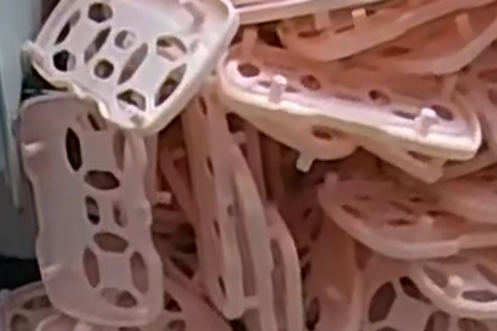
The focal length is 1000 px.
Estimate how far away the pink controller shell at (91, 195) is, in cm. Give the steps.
Edge pixels: (75, 96), (111, 326)
True size: about 8.6 cm
Apparent size = sqrt((111 - 75)^2 + (326 - 96)^2) = 233 px
Depth = focal length * true size / apparent size = 1000 * 8.6 / 233 = 36.9 cm
